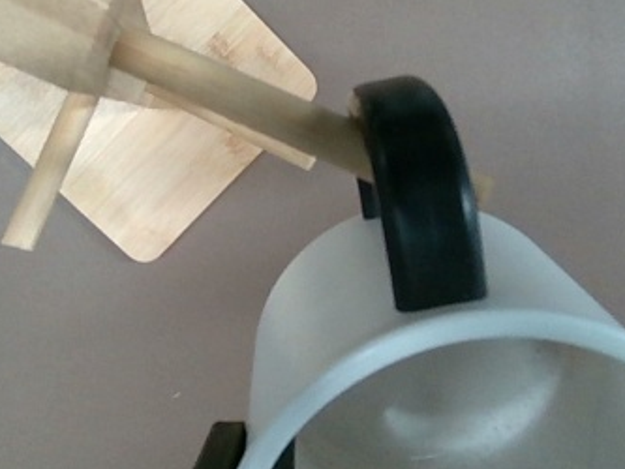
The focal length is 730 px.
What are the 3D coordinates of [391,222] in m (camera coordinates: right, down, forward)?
(0.013, -0.002, 0.120)

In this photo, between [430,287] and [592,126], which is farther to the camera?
[592,126]

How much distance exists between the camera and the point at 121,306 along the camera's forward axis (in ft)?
1.499

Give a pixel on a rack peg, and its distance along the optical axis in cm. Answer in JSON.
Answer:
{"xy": [231, 104], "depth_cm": 16.5}

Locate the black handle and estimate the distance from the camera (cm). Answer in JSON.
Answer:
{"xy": [419, 188], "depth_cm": 11.9}

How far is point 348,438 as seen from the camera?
0.208m

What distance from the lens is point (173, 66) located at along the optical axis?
16.2 cm

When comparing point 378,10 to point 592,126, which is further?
point 592,126

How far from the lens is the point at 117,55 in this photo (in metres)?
0.158

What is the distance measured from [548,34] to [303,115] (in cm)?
37.6

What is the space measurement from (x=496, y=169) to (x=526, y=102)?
0.050 metres

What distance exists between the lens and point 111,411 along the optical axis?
464mm

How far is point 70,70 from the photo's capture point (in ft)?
0.470

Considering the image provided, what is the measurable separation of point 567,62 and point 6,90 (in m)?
0.361

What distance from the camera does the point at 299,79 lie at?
45.1cm

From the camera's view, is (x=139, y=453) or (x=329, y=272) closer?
(x=329, y=272)

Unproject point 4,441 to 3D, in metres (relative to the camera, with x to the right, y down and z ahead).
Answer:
(-0.194, 0.130, 0.454)

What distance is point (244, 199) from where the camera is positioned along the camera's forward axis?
0.463 m

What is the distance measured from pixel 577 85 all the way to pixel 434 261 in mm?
421
